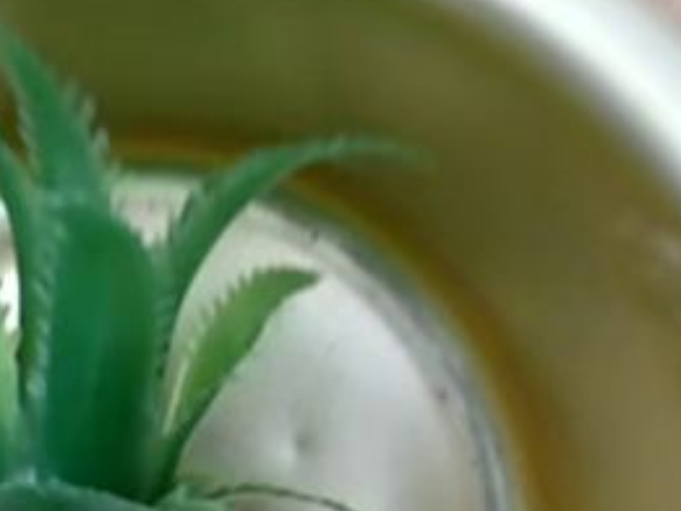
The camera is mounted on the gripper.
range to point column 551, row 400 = 14.6 cm
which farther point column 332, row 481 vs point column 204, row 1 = point column 332, row 481
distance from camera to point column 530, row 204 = 13.0 cm
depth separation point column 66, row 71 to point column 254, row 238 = 3.0 cm
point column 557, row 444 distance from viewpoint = 14.7 cm
